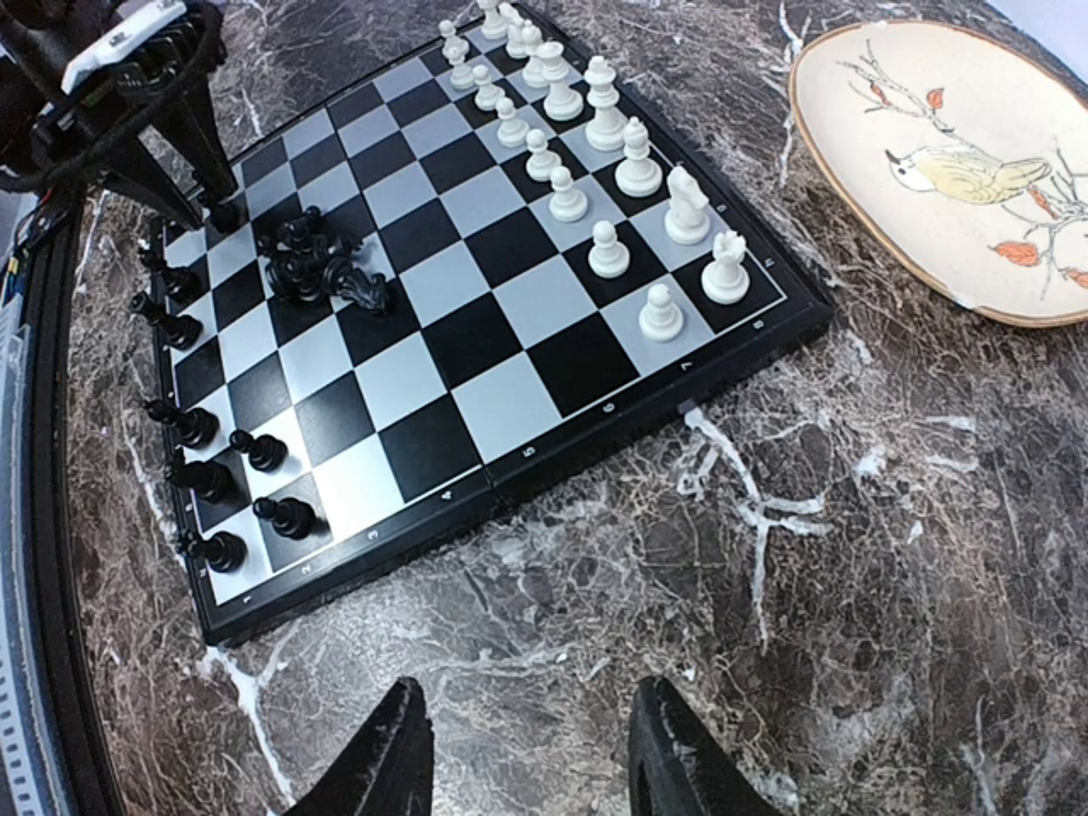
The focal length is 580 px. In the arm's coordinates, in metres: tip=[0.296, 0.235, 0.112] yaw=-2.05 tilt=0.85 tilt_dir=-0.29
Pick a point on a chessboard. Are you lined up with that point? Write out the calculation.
Chessboard: at (512, 369)
Where the gripper would land, going straight down: (591, 669)
Offset right in the picture: about -0.024 m
Offset up in the picture: about 0.108 m
Picture right, in the arm's axes = (cos(yaw), sin(yaw)) = (cos(-2.05), sin(-2.05)) = (-0.461, -0.887)
Picture up, in the arm's axes = (-sin(yaw), cos(yaw)) = (0.887, -0.461)
Move = offset right * picture right + offset up * picture up = -0.024 * (-0.461, -0.887) + 0.108 * (0.887, -0.461) = (0.107, -0.028) m
New position = tip + move = (0.296, 0.235) + (0.107, -0.028) = (0.403, 0.207) m
Length of the move = sqrt(0.107^2 + (-0.028)^2) = 0.111 m
Lined up (within 0.02 m)? 0.111 >= 0.02, so no
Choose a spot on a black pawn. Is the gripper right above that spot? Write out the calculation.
Black pawn: at (266, 451)
Where the gripper would land, going straight down: (591, 669)
Offset right in the picture: about -0.126 m
Offset up in the picture: about 0.080 m
Picture right, in the arm's axes = (cos(yaw), sin(yaw)) = (cos(-2.05), sin(-2.05)) = (-0.461, -0.887)
Picture up, in the arm's axes = (-sin(yaw), cos(yaw)) = (0.887, -0.461)
Move = offset right * picture right + offset up * picture up = -0.126 * (-0.461, -0.887) + 0.080 * (0.887, -0.461) = (0.129, 0.075) m
New position = tip + move = (0.296, 0.235) + (0.129, 0.075) = (0.425, 0.310) m
Length of the move = sqrt(0.129^2 + 0.075^2) = 0.149 m
Lined up (within 0.02 m)? 0.149 >= 0.02, so no
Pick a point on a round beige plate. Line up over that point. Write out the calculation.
Round beige plate: at (946, 136)
Where the gripper would land, going straight down: (591, 669)
Offset right in the picture: about 0.192 m
Offset up in the picture: about 0.219 m
Picture right, in the arm's axes = (cos(yaw), sin(yaw)) = (cos(-2.05), sin(-2.05)) = (-0.461, -0.887)
Picture up, in the arm's axes = (-sin(yaw), cos(yaw)) = (0.887, -0.461)
Move = offset right * picture right + offset up * picture up = 0.192 * (-0.461, -0.887) + 0.219 * (0.887, -0.461) = (0.106, -0.271) m
New position = tip + move = (0.296, 0.235) + (0.106, -0.271) = (0.402, -0.036) m
Length of the move = sqrt(0.106^2 + (-0.271)^2) = 0.291 m
Lined up to begin with (within 0.02 m)? 0.291 >= 0.02, so no
